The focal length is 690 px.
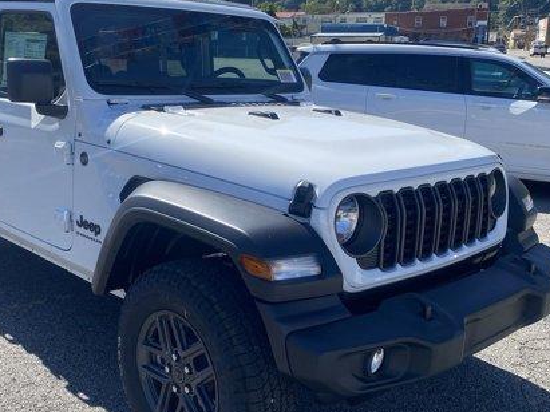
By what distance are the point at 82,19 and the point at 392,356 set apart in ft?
7.55

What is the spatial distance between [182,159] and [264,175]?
418 millimetres

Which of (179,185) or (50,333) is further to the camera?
(50,333)

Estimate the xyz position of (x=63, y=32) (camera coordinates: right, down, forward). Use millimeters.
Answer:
(-1079, -886, 3438)

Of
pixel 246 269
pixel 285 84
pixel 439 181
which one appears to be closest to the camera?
pixel 246 269

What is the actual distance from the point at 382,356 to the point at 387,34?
1618 cm

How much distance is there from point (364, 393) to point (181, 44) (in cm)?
226

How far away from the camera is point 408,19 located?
60093 millimetres

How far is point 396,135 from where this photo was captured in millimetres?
3302

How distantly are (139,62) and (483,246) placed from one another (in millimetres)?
1970

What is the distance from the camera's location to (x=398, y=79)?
854 cm

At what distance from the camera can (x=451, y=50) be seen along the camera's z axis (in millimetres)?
8361

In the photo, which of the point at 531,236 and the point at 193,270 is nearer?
the point at 193,270

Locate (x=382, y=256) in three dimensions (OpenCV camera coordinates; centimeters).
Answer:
(41, 19, 269)

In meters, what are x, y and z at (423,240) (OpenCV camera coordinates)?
(0.60, 0.14, 2.86)

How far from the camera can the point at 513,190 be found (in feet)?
11.7

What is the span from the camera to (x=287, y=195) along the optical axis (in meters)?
2.57

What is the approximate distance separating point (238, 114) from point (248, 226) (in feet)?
3.92

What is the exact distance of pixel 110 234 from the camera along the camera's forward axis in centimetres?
294

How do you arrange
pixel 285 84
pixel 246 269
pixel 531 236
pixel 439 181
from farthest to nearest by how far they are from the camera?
pixel 285 84 → pixel 531 236 → pixel 439 181 → pixel 246 269

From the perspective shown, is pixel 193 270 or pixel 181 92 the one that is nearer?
pixel 193 270

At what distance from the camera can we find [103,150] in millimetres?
3206

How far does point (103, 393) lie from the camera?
3.45 metres
